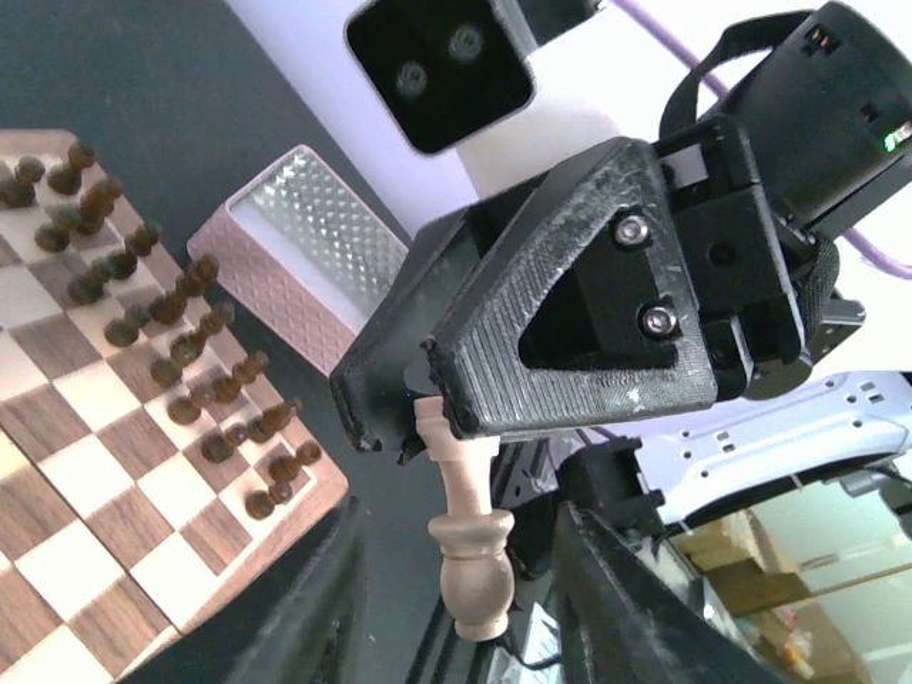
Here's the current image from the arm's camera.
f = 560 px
- gripper advance needed to reach the board @ (131, 537) (metres): 0.115
- the board @ (131, 537) lateral position vs fingertips (metres; use signs: + is left): 0.151
